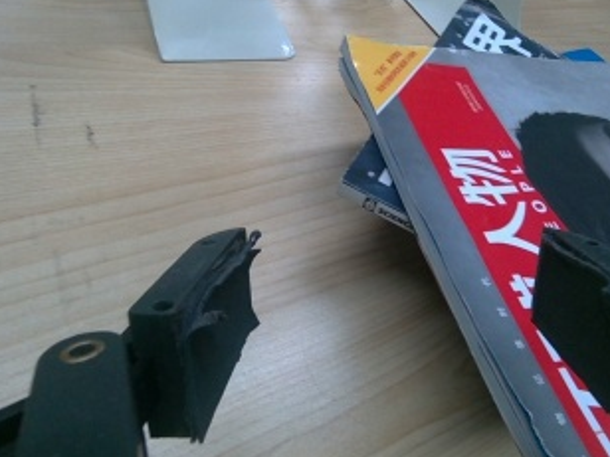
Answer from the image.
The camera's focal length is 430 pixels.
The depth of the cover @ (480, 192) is sixteen centimetres.
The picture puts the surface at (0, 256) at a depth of eighteen centimetres.
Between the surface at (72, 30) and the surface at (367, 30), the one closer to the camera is the surface at (72, 30).
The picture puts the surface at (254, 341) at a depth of seventeen centimetres.
